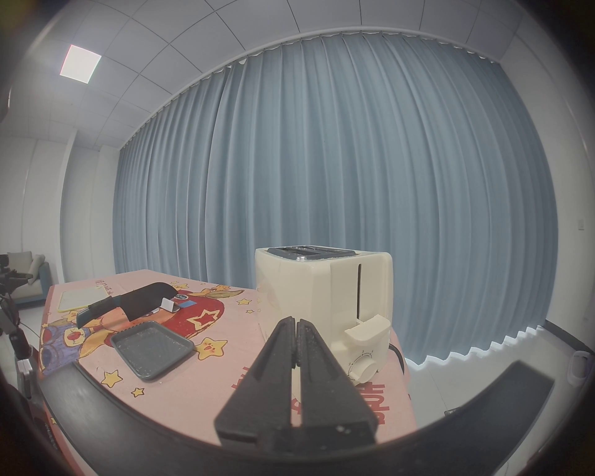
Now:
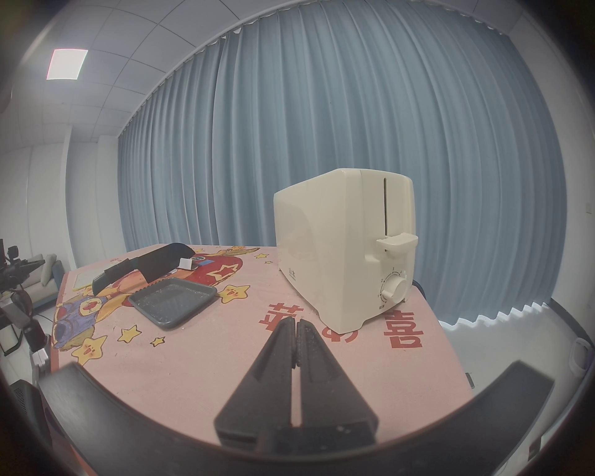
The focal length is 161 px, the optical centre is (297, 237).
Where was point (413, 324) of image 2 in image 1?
[381, 399]
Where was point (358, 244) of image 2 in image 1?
[323, 337]
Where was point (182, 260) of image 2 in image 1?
[164, 300]
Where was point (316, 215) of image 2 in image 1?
[286, 300]
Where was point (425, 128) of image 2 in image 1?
[415, 167]
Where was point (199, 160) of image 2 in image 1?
[194, 187]
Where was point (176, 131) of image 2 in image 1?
[174, 155]
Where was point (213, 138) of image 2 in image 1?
[209, 167]
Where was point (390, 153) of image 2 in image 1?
[380, 193]
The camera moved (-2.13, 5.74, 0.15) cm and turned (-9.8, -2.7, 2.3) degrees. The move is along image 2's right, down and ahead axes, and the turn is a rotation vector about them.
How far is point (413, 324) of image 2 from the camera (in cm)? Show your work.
Match in image 1: (381, 399)
Lens distortion: too large to triangulate
Estimated depth: about 14.0 cm
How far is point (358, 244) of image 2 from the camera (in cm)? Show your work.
Match in image 1: (323, 337)
Lens distortion: too large to triangulate
Estimated depth: about 13.6 cm
